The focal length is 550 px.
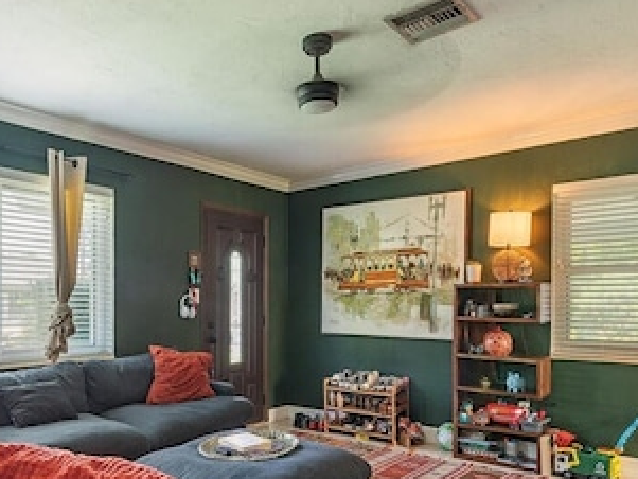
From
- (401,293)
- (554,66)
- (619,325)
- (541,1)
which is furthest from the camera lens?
(401,293)

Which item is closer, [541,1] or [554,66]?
[541,1]

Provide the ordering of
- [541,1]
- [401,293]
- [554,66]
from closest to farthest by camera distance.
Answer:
[541,1]
[554,66]
[401,293]

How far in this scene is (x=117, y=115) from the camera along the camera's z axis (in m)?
3.95

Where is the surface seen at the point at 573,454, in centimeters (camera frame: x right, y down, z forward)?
(174, 154, 408)

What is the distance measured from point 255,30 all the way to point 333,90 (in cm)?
54

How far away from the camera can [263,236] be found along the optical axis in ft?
19.2

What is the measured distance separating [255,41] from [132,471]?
237 centimetres

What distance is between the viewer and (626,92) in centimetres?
403

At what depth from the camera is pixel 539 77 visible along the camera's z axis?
366 cm

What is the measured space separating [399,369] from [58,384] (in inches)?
123

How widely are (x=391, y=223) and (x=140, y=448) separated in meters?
3.24

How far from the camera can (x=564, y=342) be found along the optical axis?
4.54m

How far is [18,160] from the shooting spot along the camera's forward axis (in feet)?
12.2

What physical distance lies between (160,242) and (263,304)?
1438 mm

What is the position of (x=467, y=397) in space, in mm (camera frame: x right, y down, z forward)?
(1197, 1357, 4801)

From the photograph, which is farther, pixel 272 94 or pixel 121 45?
pixel 272 94

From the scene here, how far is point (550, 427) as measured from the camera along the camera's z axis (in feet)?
14.7

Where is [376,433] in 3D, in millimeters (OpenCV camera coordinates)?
(474, 1758, 4943)

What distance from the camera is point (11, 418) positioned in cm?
303

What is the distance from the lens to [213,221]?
5.28 m

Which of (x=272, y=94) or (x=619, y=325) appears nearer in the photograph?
(x=272, y=94)

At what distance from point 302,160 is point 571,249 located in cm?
234
